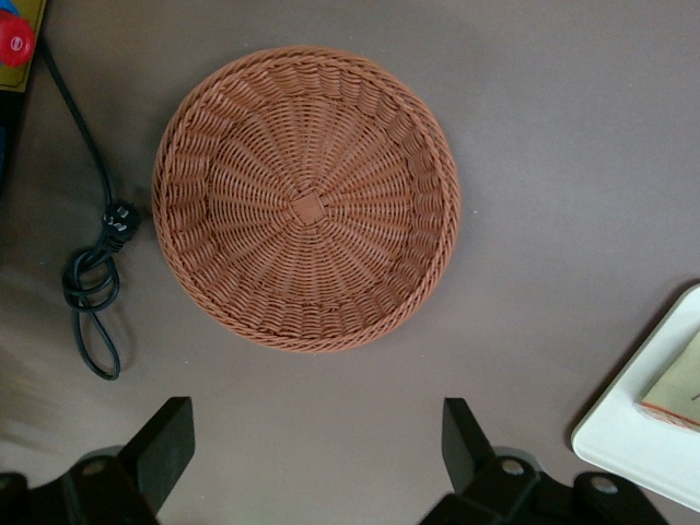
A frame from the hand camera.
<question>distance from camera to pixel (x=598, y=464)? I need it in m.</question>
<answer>The depth is 0.543 m.</answer>
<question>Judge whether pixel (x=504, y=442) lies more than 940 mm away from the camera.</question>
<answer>no</answer>
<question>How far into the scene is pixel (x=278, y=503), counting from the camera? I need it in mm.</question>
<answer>About 585 mm.</answer>
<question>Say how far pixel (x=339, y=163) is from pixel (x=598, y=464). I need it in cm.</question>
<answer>About 50.1 cm, straight-line.</answer>
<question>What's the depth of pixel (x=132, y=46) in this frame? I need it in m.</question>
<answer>The depth is 0.413 m.</answer>
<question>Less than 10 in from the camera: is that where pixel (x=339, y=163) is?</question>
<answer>no</answer>
